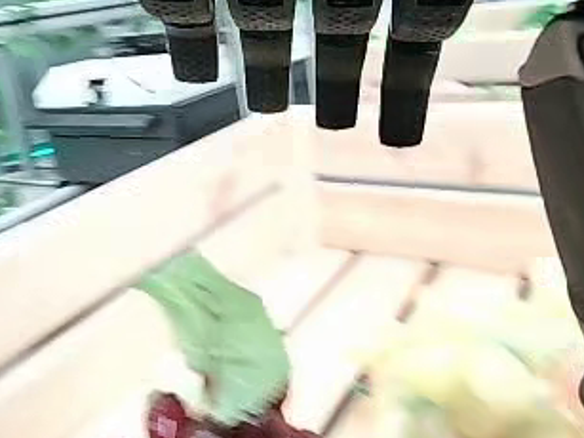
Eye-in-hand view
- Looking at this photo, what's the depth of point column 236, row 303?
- 23.6 cm
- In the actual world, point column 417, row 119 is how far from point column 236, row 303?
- 11.3 cm
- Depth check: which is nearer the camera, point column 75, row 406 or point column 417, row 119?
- Point column 417, row 119
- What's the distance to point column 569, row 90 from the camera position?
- 6.7 cm
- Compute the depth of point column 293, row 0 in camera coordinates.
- 12.9 cm
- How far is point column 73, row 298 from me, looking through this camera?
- 33.2 cm
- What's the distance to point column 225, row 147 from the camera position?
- 41.6 cm
